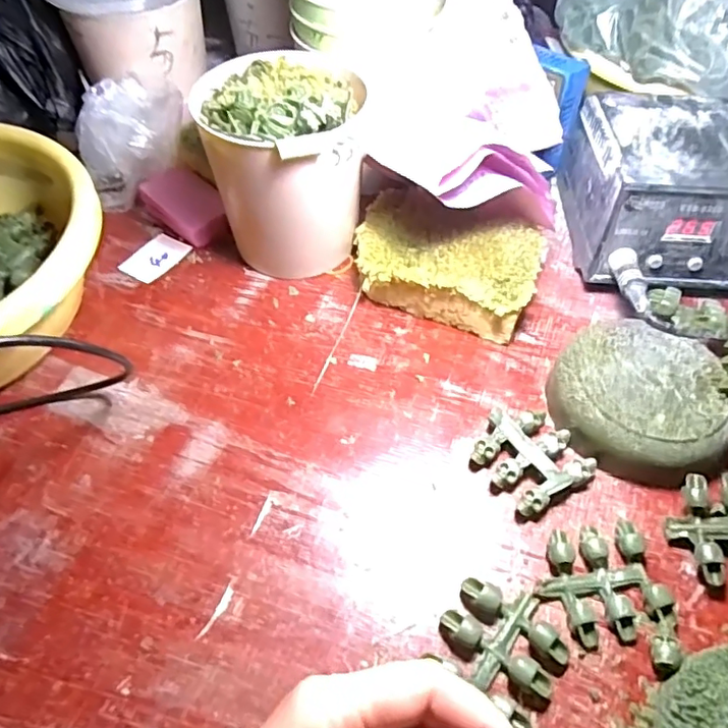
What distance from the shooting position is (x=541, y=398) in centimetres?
38.0

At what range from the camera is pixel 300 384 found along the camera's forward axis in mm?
389

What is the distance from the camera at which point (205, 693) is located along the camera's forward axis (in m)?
0.276

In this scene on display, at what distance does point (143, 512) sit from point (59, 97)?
0.353m

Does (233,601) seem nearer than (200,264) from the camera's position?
Yes

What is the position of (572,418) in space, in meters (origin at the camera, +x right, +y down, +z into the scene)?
(0.124, 0.033, 0.348)

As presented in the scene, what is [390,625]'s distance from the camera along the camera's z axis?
0.972 feet

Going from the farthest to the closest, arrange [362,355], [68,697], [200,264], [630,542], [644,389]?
1. [200,264]
2. [362,355]
3. [644,389]
4. [630,542]
5. [68,697]

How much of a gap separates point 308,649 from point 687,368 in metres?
0.269

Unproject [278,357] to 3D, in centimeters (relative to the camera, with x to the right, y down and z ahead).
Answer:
(-5.9, -0.4, 40.0)

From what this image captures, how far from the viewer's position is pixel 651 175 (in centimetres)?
37.5

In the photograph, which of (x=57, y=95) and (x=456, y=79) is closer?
(x=456, y=79)

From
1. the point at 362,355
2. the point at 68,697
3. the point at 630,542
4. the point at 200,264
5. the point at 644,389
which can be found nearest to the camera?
the point at 68,697

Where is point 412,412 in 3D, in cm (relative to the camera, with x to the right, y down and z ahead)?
(3.1, 3.1, 37.3)

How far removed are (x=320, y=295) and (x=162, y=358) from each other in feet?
0.397

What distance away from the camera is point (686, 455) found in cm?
32.6

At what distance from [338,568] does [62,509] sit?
16.1cm

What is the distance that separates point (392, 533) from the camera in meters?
0.326

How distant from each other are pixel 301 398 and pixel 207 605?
0.445 ft

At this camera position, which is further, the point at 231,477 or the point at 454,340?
the point at 454,340

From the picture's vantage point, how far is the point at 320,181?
1.241ft

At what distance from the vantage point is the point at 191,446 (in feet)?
1.181

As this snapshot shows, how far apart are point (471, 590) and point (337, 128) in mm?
276
